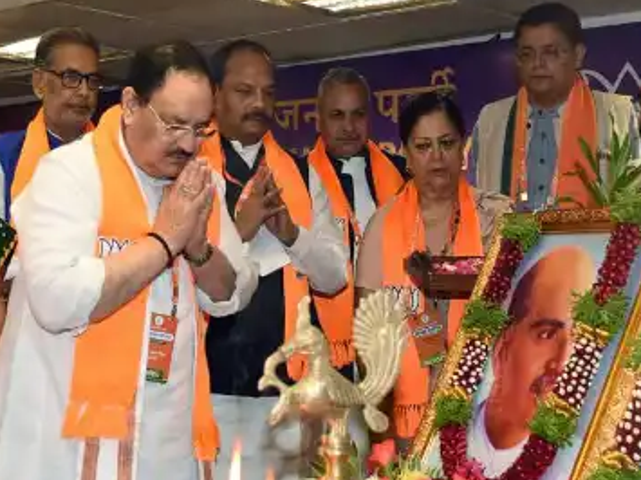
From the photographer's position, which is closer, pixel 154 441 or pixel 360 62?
pixel 154 441

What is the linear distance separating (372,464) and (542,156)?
9.39 feet

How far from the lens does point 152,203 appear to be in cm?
230

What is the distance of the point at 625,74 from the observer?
668 centimetres

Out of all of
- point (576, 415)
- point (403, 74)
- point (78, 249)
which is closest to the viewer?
point (576, 415)

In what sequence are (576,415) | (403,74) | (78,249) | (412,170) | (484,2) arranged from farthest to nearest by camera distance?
(403,74) > (484,2) > (412,170) > (78,249) > (576,415)

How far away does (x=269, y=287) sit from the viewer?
3.12 metres

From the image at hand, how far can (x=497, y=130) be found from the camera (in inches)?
180

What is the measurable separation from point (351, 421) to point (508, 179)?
1.75m

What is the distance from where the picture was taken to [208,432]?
2.32 m

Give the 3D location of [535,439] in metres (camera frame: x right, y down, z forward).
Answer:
(0.33, 0.31, 1.68)

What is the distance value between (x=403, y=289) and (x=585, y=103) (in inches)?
59.0

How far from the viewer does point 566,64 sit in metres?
4.26

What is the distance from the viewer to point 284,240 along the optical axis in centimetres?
302

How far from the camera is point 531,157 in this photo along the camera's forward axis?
4.40 m

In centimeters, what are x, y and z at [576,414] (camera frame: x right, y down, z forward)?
(39, 26, 166)

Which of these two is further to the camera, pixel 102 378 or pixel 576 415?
pixel 102 378

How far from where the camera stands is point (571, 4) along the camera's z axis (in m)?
6.52

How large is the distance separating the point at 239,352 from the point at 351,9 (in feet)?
13.9

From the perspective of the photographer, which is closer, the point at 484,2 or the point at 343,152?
the point at 343,152

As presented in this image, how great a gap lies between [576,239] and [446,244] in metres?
1.78

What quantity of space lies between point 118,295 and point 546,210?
832mm

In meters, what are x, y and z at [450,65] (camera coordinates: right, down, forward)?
(0.93, -1.25, 7.58)
